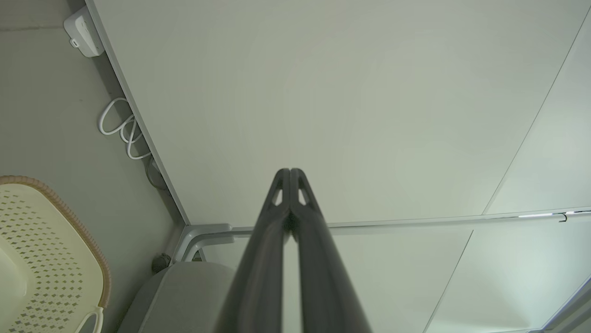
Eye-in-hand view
Estimate the distance from the camera to the point at [396, 188].
(1) 80.6 cm
(2) 37.6 cm
1
At what distance from the camera does the point at [392, 156] appear?
(1) 35.7 cm
(2) 17.5 cm
(3) 72.8 cm
(4) 8.6 cm
3
What's the z-distance of the point at [387, 311] from the camera?
(1) 132.1 cm
(2) 269.4 cm
1
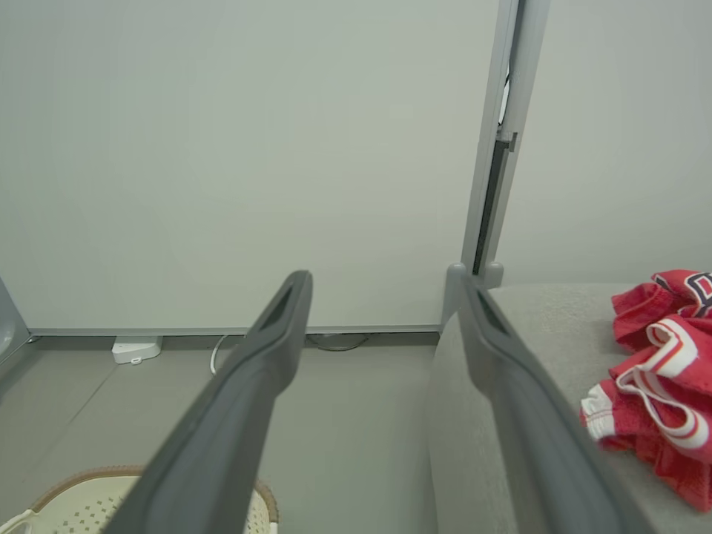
Estimate the distance from the camera to the point at [2, 391].
(1) 38.5 cm
(2) 9.8 cm
(3) 76.3 cm
(4) 19.5 cm
3
At what distance from the camera does the point at [411, 305] appear?
(1) 38.7 cm
(2) 55.1 cm
(3) 78.4 cm
3
What's the z-distance of the point at [52, 420] from the camera?
(1) 150.5 cm
(2) 70.6 cm
2
